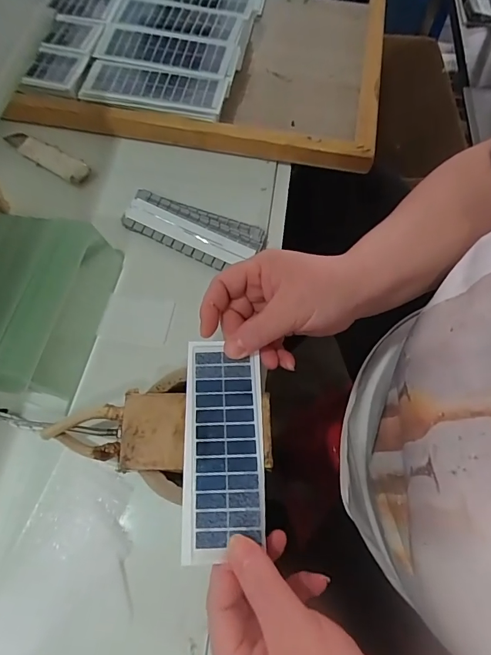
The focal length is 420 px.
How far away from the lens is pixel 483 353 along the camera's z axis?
243mm

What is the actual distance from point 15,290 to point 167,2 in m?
0.375

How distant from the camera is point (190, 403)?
0.286m

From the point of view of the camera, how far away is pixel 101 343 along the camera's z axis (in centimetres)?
35.2

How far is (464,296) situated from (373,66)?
336mm

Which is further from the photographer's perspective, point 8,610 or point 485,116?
point 485,116

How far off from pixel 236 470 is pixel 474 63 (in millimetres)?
1602

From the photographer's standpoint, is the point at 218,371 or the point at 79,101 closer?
the point at 218,371

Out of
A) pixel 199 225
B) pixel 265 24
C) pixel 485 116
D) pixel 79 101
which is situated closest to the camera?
pixel 199 225

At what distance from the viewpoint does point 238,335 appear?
0.971ft

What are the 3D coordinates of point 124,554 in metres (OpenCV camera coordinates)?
(-0.082, 0.154, 0.282)

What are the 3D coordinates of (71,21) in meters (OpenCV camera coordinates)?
(-0.193, -0.340, 0.462)

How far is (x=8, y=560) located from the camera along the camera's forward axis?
0.279 metres

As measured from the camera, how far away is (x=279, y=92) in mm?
476

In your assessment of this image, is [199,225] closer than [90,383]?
No

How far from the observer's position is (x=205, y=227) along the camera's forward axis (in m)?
0.390

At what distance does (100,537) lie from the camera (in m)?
0.286

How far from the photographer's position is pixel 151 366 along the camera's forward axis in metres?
0.345

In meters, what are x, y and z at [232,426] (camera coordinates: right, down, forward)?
(-0.009, 0.067, 0.281)

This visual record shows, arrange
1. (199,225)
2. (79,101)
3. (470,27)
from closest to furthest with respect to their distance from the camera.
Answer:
(199,225)
(79,101)
(470,27)

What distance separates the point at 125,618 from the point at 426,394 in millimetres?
242

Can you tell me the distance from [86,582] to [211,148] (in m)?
0.400

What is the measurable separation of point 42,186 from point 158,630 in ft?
1.313
